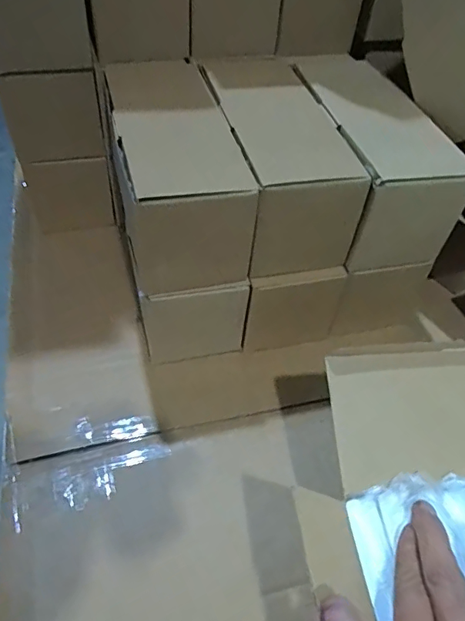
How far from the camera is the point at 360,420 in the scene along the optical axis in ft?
1.35

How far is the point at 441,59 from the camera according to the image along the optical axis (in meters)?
0.45

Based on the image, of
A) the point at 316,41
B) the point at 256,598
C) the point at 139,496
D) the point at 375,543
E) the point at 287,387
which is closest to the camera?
the point at 375,543

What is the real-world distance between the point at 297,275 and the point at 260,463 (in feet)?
0.55

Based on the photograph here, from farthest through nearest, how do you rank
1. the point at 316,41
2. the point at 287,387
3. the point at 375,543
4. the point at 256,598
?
the point at 316,41
the point at 287,387
the point at 256,598
the point at 375,543

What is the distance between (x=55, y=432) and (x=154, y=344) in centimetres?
11.5

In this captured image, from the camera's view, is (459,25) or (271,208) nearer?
(271,208)

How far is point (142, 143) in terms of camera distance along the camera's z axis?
431 mm

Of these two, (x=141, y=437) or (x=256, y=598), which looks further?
(x=141, y=437)

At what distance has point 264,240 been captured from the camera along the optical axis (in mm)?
402

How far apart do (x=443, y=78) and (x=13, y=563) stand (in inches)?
21.13

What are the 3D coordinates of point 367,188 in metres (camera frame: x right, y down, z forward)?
(0.107, -0.096, 0.388)

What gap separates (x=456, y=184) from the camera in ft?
1.30

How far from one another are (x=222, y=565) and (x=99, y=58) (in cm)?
46.2

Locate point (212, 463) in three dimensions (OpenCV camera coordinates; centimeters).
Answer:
(-1.7, 13.0, 42.0)

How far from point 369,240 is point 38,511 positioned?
348mm

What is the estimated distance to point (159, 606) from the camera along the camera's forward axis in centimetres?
35.0

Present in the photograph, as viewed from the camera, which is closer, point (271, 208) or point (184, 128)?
point (271, 208)

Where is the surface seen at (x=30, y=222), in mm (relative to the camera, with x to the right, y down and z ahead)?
(-235, -102, 571)

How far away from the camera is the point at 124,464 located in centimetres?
41.1

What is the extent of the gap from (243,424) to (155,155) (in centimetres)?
25.7

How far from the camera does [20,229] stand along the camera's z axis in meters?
0.57

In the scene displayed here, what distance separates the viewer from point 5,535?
0.36m
